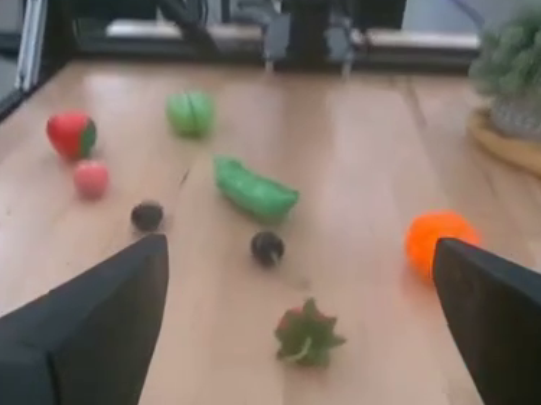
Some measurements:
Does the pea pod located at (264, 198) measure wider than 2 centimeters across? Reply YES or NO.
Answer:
YES
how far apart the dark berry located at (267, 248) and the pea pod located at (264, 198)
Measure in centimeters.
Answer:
About 5.0 centimeters
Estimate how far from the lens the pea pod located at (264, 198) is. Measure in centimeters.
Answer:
About 37.5 centimeters
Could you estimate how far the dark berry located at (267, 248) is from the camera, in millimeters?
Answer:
About 339 millimeters
